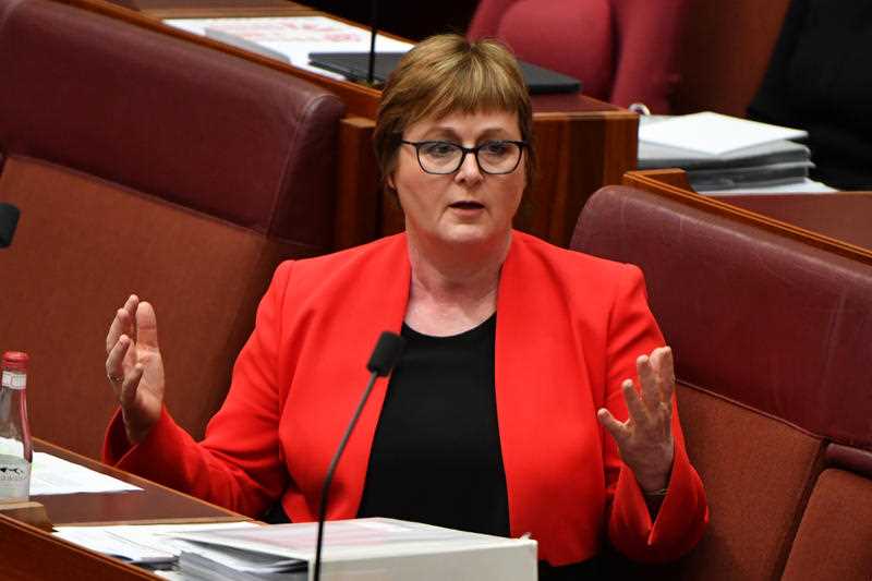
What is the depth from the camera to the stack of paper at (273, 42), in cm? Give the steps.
Opposite edges: (163, 21), (412, 46)
Actual span across the view ≈ 27.2 cm
Span in pixels = √((412 − 163)² + (46 − 21)²) = 250 px
Focal length ≈ 10600 px
Distance from the camera = focal length × actual span / span in pixels = 10600 × 27.2 / 250 = 1153.3 cm
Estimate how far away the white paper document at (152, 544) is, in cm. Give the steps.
Opposite edges: (54, 530), (253, 525)
Actual span across the view ≈ 19.5 cm
Span in pixels = √((253 − 54)² + (530 − 525)²) = 199 px
Distance from the camera = focal length × actual span / span in pixels = 10600 × 19.5 / 199 = 1038.7 cm
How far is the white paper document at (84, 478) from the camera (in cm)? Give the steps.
Opposite edges: (29, 488), (142, 488)
Actual span across the view ≈ 11.3 cm
Span in pixels = 142 − 29 = 113 px
Distance from the camera = focal length × actual span / span in pixels = 10600 × 11.3 / 113 = 1060.0 cm
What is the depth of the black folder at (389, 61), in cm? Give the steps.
Opposite edges: (309, 64), (577, 80)
Actual span across the view ≈ 28.5 cm
Span in pixels = √((577 − 309)² + (80 − 64)²) = 268 px
Distance from the camera = focal length × actual span / span in pixels = 10600 × 28.5 / 268 = 1127.2 cm
